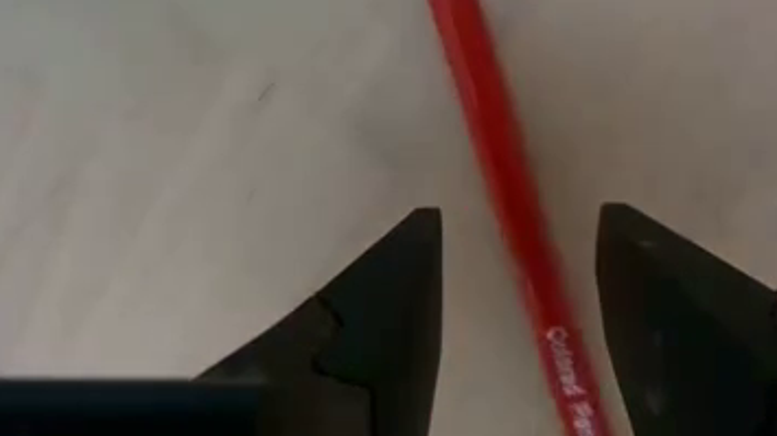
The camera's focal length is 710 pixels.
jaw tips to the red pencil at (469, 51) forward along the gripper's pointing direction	17 mm
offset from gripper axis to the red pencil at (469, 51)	5 mm to the left, 26 mm up
